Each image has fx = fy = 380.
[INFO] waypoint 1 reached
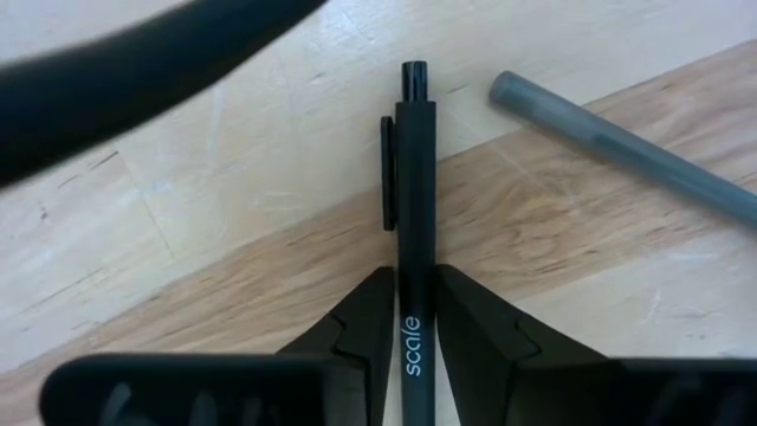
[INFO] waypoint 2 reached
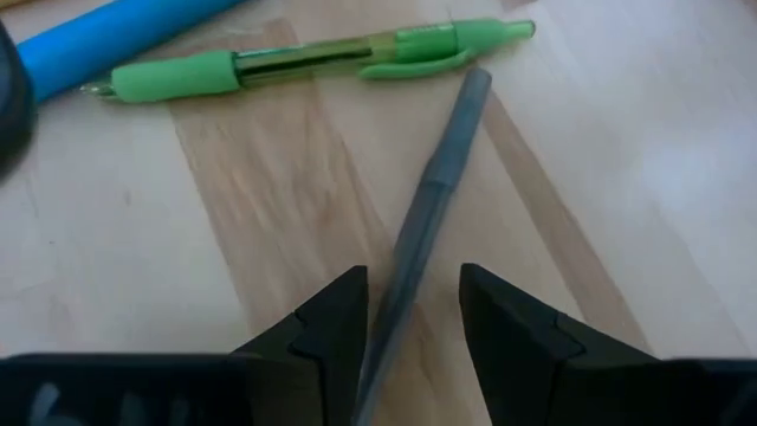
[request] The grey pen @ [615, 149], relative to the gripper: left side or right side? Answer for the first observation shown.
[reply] Right.
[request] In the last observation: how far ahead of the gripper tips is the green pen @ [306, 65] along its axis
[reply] Approx. 3.3 cm.
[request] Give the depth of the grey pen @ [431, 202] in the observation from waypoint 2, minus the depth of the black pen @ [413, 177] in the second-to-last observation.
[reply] 2.1 cm.
